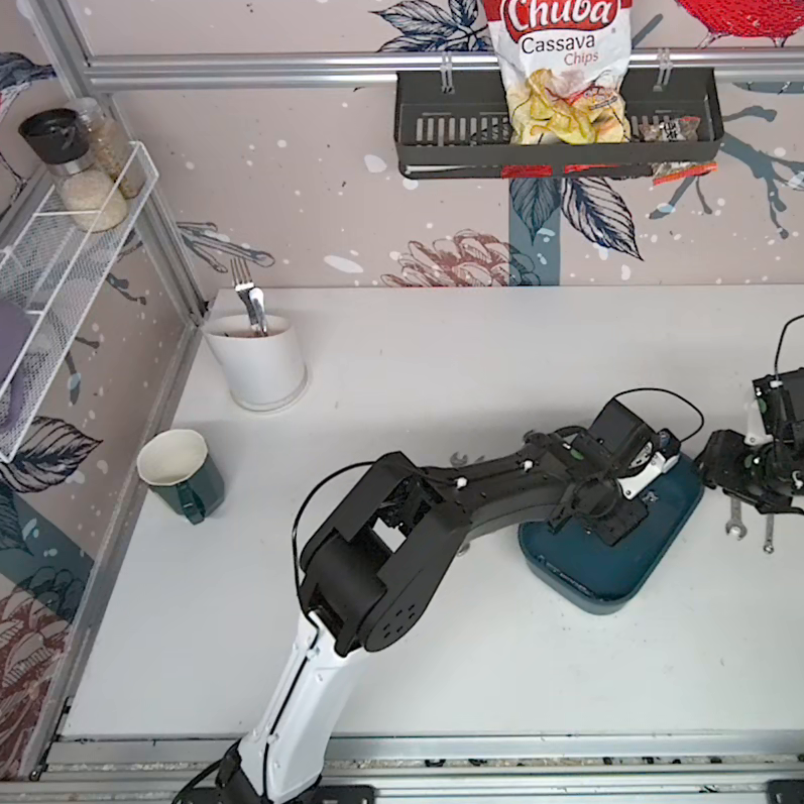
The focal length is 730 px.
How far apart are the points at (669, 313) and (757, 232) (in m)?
0.195
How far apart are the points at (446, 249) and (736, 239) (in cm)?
48.3
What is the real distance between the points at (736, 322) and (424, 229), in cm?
53.8
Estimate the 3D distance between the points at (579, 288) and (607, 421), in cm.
50.6
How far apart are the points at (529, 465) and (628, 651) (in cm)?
34.6
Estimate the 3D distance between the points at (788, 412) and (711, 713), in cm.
37.2
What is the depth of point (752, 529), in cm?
96.0
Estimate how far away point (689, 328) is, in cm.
121.3
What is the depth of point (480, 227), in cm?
119.4
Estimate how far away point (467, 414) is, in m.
1.097
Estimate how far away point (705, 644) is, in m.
0.877
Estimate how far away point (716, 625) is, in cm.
87.5
